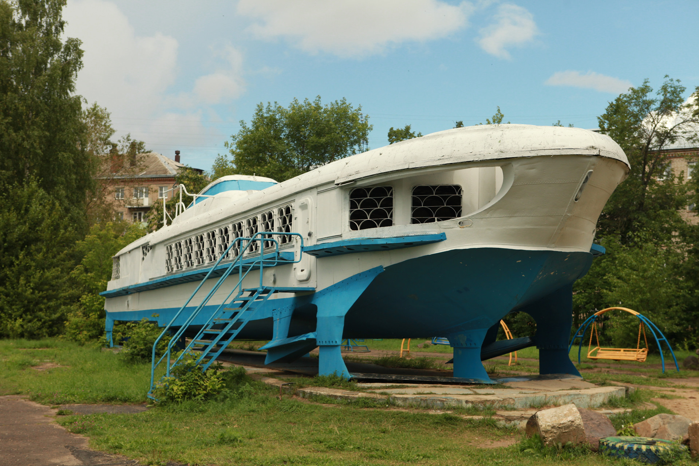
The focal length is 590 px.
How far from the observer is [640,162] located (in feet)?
101

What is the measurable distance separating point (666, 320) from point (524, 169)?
52.9 ft

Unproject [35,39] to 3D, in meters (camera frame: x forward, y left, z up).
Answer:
(30.83, 16.29, 10.01)

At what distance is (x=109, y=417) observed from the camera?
8.58m

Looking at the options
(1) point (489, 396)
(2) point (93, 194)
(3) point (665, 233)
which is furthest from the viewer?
(2) point (93, 194)

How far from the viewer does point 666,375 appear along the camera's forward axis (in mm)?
16109

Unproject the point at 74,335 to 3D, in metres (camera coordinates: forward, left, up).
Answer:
(23.75, 11.00, -4.08)

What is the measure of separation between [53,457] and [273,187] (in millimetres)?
7339

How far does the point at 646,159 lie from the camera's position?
3081cm

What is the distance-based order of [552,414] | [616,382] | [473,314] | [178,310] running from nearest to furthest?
[552,414]
[473,314]
[616,382]
[178,310]

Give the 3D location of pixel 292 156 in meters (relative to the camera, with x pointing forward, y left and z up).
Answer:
(36.81, 3.53, 4.72)

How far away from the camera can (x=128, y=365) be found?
1427cm

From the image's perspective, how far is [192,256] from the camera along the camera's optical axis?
15.6 meters

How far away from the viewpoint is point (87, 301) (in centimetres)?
2453

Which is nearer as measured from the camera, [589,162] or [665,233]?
[589,162]

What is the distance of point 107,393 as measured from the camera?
10.5 m

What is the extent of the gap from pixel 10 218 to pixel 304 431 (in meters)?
22.6

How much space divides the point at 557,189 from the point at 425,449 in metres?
4.57

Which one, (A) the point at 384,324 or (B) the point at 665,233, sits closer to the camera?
(A) the point at 384,324

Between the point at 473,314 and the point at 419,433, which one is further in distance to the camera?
the point at 473,314

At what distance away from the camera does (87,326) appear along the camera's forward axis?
24047 mm

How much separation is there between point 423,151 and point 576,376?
19.9 ft

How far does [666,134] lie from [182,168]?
2911cm
